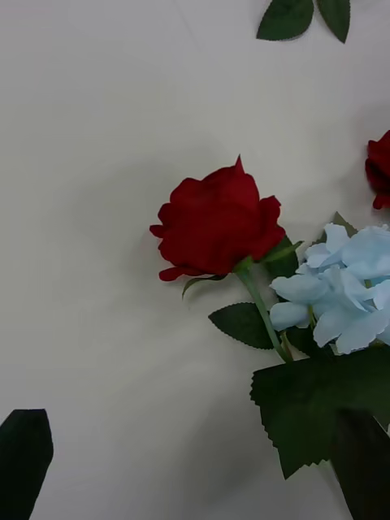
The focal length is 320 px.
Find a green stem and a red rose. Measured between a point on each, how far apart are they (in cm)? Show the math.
Green stem: pixel (264, 314), depth ≈ 23.1 cm
Red rose: pixel (223, 219), depth ≈ 18.2 cm
Offset in the image plane ≈ 7.2 cm
Depth offset = 23.1 - 18.2 = 4.9 cm
Total distance = √(offset in the image plane² + depth offset²) = √(7.2² + 4.9²) = 8.7 cm
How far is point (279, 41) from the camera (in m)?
0.293
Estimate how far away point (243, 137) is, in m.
0.268
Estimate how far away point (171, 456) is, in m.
0.219
